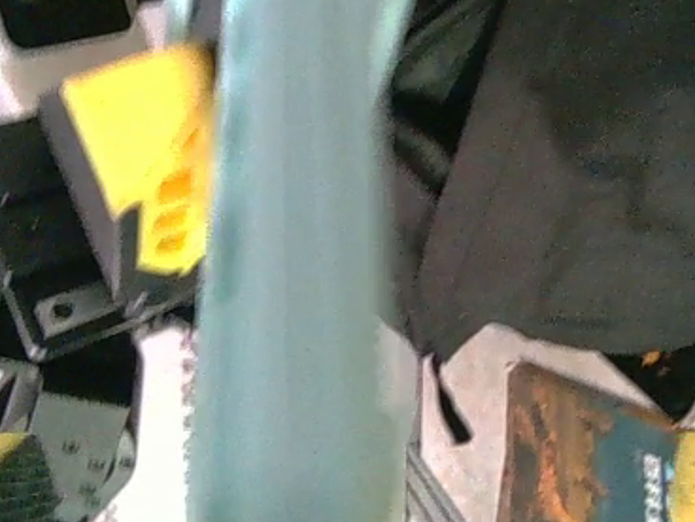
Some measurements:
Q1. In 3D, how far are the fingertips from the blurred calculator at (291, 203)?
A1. 37 mm

